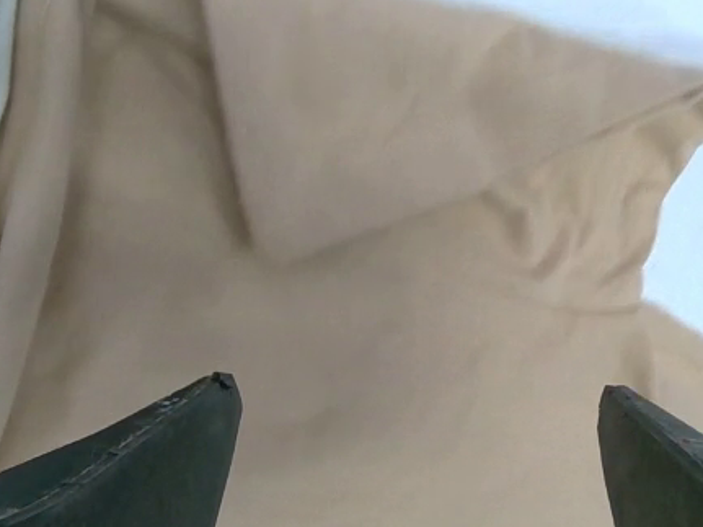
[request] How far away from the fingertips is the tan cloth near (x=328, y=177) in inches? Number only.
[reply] 3.5
